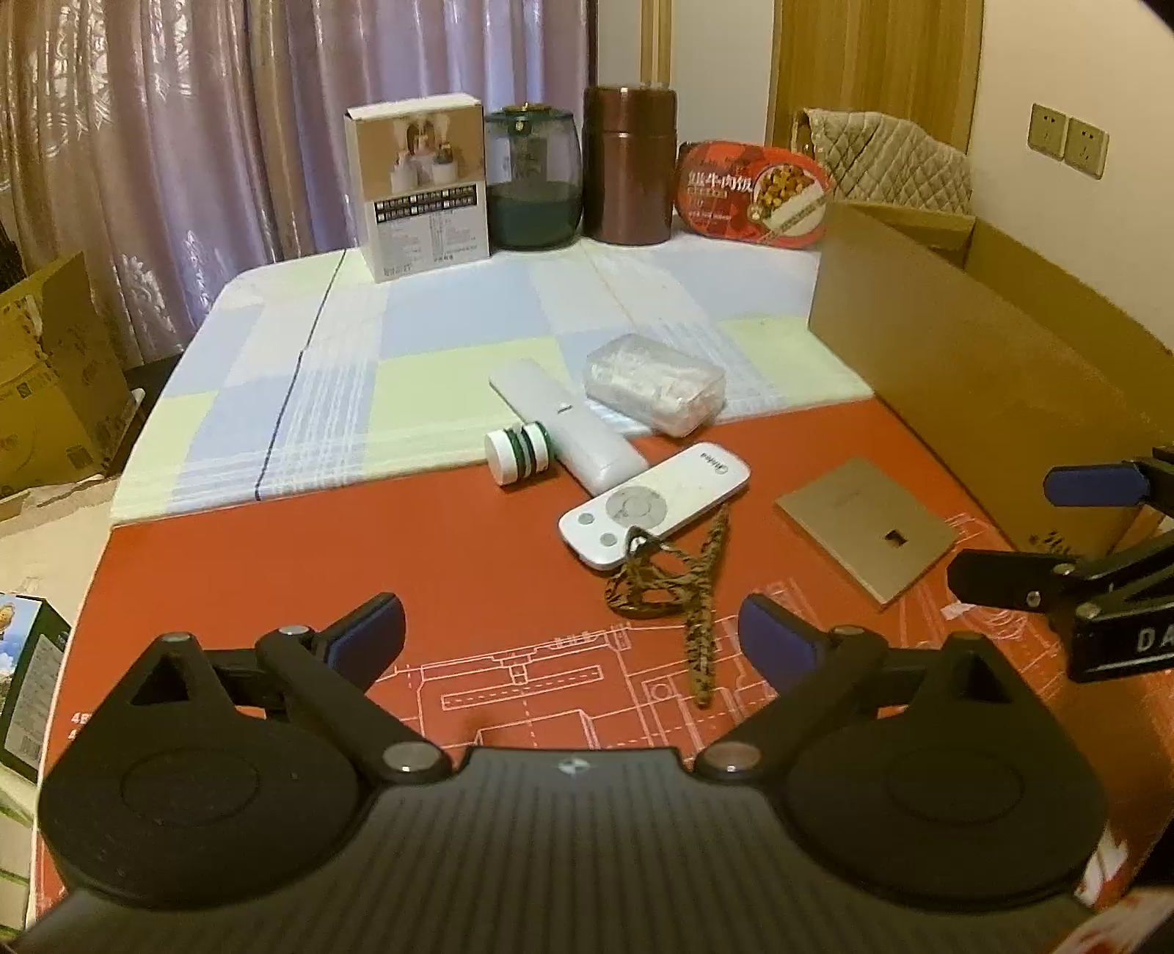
Give a pixel on the red meal tray, and its distance along the optical axis in millimetres. (Use "NOT_FOUND" if it's out of view.)
=> (756, 195), 594mm
Where in the image do you see a long white case, and how far from the camera (in millimetres)? (Use "NOT_FOUND" if it's out of view.)
=> (569, 426), 329mm
How far away does the small white-and-green spool sit from the point where this was shot? Answer in millimetres. A rough figure will do. (Use "NOT_FOUND" if it's out of view.)
=> About 303mm.
